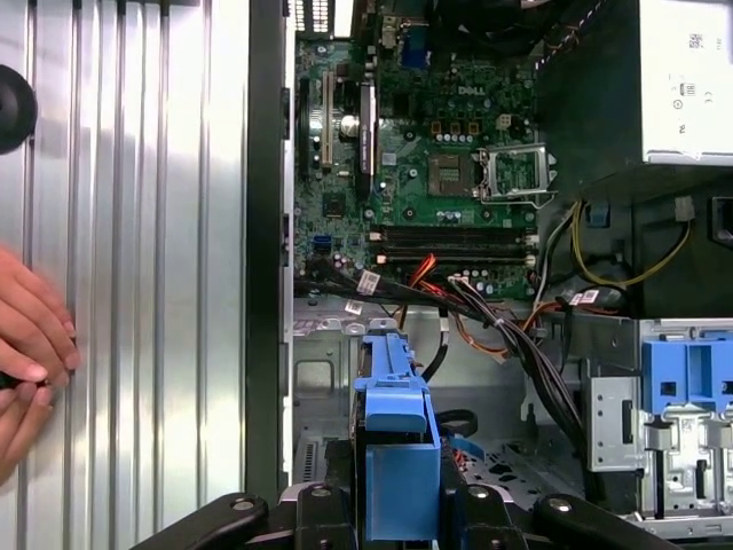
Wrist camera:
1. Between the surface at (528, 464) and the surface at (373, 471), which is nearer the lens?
the surface at (373, 471)
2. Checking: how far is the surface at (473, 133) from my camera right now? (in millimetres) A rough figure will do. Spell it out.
four hundred thirty-three millimetres
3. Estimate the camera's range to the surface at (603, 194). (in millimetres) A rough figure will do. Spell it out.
four hundred three millimetres
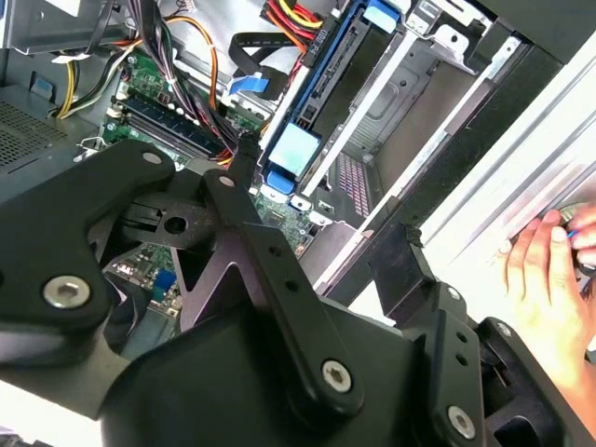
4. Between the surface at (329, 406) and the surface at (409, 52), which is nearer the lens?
the surface at (329, 406)
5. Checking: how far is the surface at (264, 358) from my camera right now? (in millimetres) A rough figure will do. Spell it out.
sixty-eight millimetres
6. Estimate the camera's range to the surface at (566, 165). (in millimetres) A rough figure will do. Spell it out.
three hundred sixty-three millimetres
